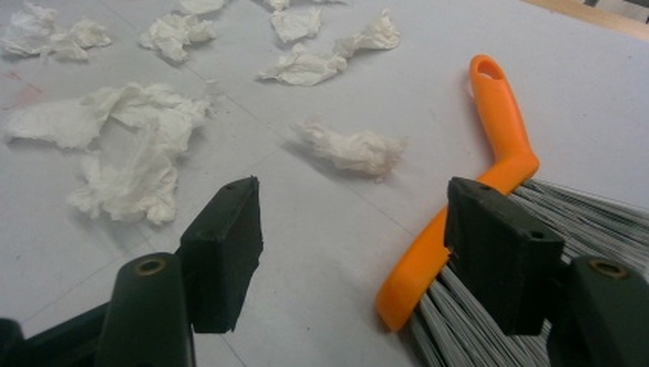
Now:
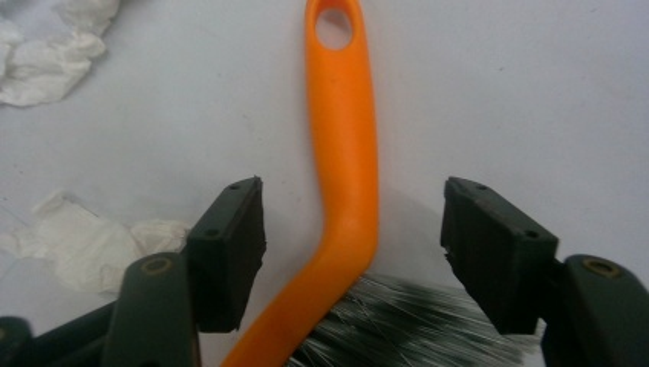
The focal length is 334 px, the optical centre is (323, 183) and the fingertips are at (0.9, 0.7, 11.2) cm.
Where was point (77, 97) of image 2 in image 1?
[321, 86]
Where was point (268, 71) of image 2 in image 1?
[442, 94]
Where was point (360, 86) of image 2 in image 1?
[509, 98]
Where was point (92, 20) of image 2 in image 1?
[348, 51]
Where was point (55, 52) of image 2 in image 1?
[323, 61]
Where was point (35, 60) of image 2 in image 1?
[312, 62]
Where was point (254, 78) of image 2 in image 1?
[434, 96]
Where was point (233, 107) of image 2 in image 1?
[422, 105]
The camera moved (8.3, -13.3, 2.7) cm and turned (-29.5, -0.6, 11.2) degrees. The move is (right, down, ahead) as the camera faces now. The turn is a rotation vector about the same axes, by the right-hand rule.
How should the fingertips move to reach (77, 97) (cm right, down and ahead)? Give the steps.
In image 1: (321, 86)
Lens distortion: small
Without the rotation = (321, 86) rotated by (29.5, 0.6, -11.2) degrees = (277, -154)
Shift in y = -154 - 97 = -251 px
Pixels from centre = -154 - 183 = -337 px
Depth = (focal length * move down - pixels from centre * move ahead) / shift = (334 * (-13.3) - (-337) * 2.7) / (-251) = (-4442.2 - (-909.9)) / (-251) = -3532.3 / (-251) = 14.1 cm
Right of the camera = (x - centre x) * depth / focal length = (77 - 323) * 14.1 / 334 = -10.4 cm
Down from the camera = (y - centre y) * depth / focal length = (97 - 183) * 14.1 / 334 = -3.6 cm
From the fingertips = (right, down, depth) - fingertips = (-10.4, -3.6, 14.1) - (0.9, 0.7, 11.2) = (-11.3, -4.3, 2.9) cm
Would closing now pinch that exact spot? no
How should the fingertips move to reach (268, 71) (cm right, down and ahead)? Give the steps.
In image 1: (442, 94)
Lens distortion: small
Without the rotation = (442, 94) rotated by (29.5, 0.6, -11.2) degrees = (444, -180)
Shift in y = -180 - 71 = -251 px
Pixels from centre = -180 - 183 = -363 px
Depth = (focal length * move down - pixels from centre * move ahead) / shift = (334 * (-13.3) - (-363) * 2.7) / (-251) = (-4442.2 - (-980.1)) / (-251) = -3462.1 / (-251) = 13.8 cm
Right of the camera = (x - centre x) * depth / focal length = (268 - 323) * 13.8 / 334 = -2.3 cm
Down from the camera = (y - centre y) * depth / focal length = (71 - 183) * 13.8 / 334 = -4.6 cm
From the fingertips = (right, down, depth) - fingertips = (-2.3, -4.6, 13.8) - (0.9, 0.7, 11.2) = (-3.2, -5.3, 2.6) cm
Would closing now pinch that exact spot? no
